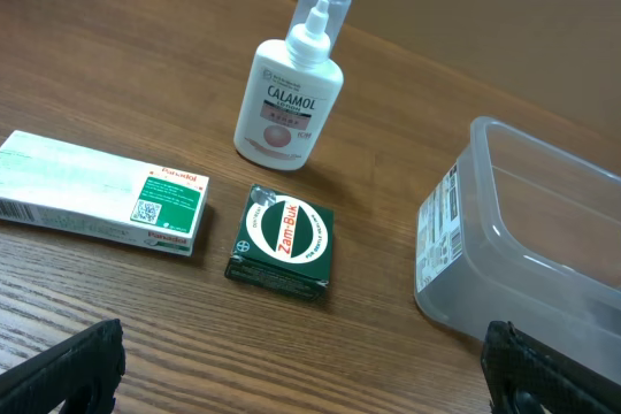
If the robot picked up the container at (526, 259), which horizontal direction would it need to carry it to reach the small green Zam-Buk box at (283, 247)?
Left
Seen from the wrist camera, is moving the calamol bottle toward the container at (526, 259) a move to the right or to the left?
Right
Avoiding the calamol bottle: gripper up or down in frame?
Down
Is the gripper's fingertip position short of the small green Zam-Buk box at (283, 247) after moving 20 cm forward? Answer yes or no.
No
To get to the calamol bottle, what vertical direction in the photo does the container at (526, 259) need to move in?
Up
If the gripper travels 10 cm the way it's pointing, do its fingertips stop short of the point level with the calamol bottle? Answer yes or no.
Yes
